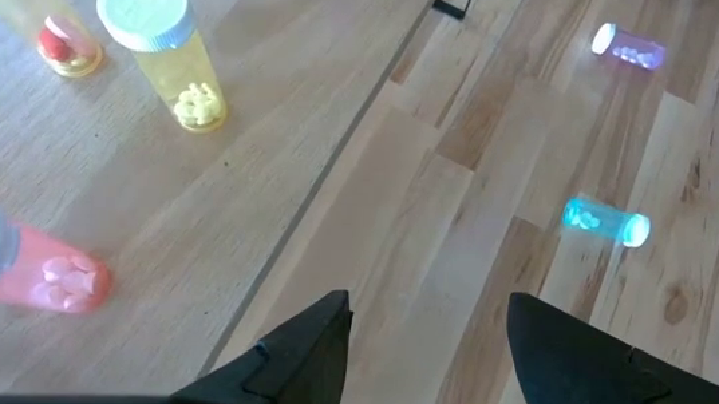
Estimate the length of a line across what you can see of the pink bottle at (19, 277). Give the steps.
Actual size ≈ 2.4 cm
Edge pixels: (7, 303), (43, 232)
Apparent size = sqrt((43 - 7)^2 + (303 - 232)^2) = 80 px
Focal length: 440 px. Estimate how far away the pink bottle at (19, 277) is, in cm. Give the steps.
Depth = focal length * actual size / apparent size = 440 * 2.4 / 80 = 13.2 cm
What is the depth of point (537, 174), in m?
0.37
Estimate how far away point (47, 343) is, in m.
0.16
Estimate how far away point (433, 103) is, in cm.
38.0
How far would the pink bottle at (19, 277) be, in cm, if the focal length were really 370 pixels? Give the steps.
Depth = focal length * actual size / apparent size = 370 * 2.4 / 80 = 11.1 cm
